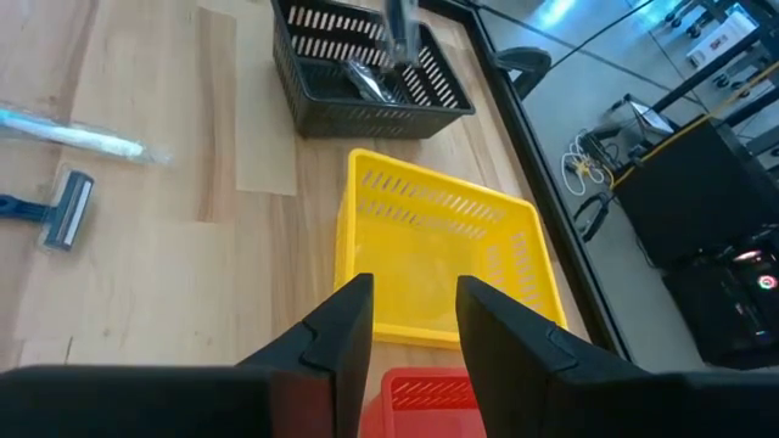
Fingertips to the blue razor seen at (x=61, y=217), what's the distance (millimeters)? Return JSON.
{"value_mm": 190}
